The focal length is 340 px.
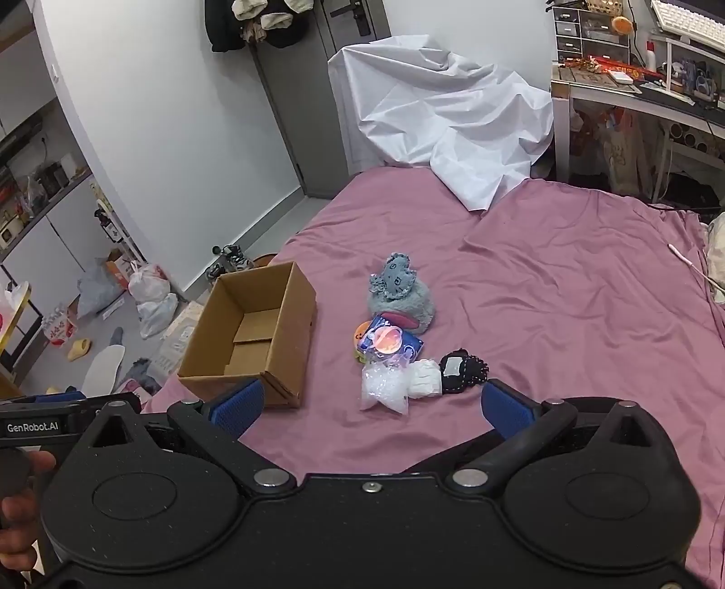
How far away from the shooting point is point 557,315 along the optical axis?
37.8 cm

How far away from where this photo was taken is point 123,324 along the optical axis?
140.8 centimetres

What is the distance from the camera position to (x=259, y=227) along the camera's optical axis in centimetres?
161.4

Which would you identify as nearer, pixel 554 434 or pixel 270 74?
pixel 554 434

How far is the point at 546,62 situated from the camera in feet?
2.41

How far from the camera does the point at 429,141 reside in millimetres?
771

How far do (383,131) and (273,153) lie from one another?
100.6 centimetres

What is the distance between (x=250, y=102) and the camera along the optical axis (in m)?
1.35

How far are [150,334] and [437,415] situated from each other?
1403mm

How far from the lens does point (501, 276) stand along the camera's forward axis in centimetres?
46.7

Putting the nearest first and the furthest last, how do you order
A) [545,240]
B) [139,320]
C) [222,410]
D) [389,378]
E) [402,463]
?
1. [222,410]
2. [402,463]
3. [389,378]
4. [545,240]
5. [139,320]

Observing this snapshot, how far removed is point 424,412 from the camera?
13.85 inches

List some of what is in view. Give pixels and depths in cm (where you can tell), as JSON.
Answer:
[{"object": "clear plastic bag", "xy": [383, 388]}, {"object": "blue printed packet", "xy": [390, 342], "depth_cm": 40.5}, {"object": "grey plush toy", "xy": [399, 295], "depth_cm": 41.3}, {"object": "pink bedsheet", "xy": [567, 295], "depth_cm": 40.8}, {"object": "black-and-white sock", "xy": [453, 374], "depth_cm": 35.9}, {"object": "empty brown cardboard box", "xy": [252, 331], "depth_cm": 52.4}]

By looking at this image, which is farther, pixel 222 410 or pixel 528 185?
pixel 528 185

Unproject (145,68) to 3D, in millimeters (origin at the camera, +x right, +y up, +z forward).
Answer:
(-887, 902, 864)

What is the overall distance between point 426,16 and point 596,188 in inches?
31.29

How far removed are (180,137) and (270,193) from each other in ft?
1.94

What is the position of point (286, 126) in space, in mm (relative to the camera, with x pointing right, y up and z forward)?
(-434, 873, 1525)
